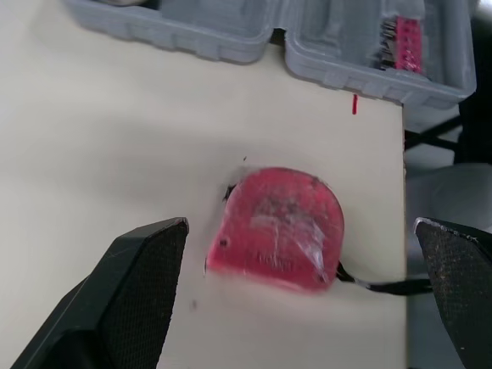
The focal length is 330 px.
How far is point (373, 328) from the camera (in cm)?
15.5
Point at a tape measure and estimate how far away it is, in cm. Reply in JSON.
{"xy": [279, 230], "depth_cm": 14.6}
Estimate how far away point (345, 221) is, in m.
0.17
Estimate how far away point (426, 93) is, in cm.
19.8
